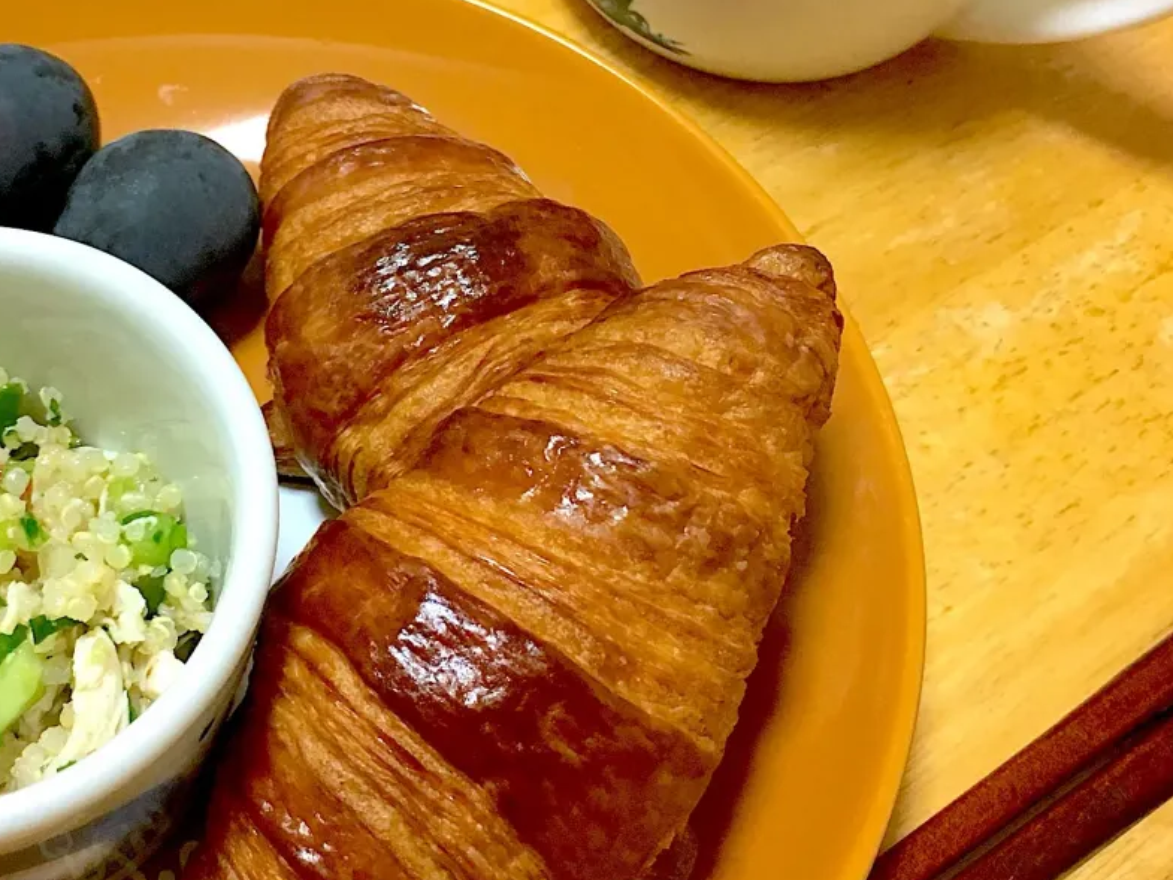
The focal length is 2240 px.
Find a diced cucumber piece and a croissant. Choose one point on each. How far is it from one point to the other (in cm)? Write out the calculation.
Diced cucumber piece: pixel (12, 686), depth ≈ 27.4 cm
Croissant: pixel (404, 278), depth ≈ 31.6 cm
Gap in the image plane ≈ 6.7 cm
Depth gap = 31.6 - 27.4 = 4.2 cm
Distance = √(gap in the image plane² + depth gap²) = √(6.7² + 4.2²) = 7.9 cm
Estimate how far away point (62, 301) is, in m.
0.292
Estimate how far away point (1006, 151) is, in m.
0.385
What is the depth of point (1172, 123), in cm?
39.1
